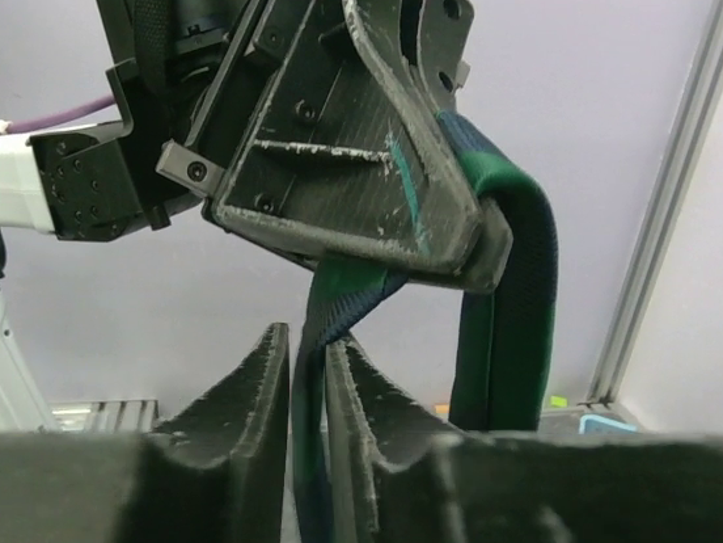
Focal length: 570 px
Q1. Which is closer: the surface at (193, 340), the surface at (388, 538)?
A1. the surface at (388, 538)

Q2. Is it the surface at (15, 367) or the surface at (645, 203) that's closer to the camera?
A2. the surface at (15, 367)

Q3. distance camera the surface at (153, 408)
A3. roughly 802 millimeters

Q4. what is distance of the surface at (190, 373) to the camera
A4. roughly 812 millimeters

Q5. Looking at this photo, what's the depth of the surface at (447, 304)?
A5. roughly 851 millimeters

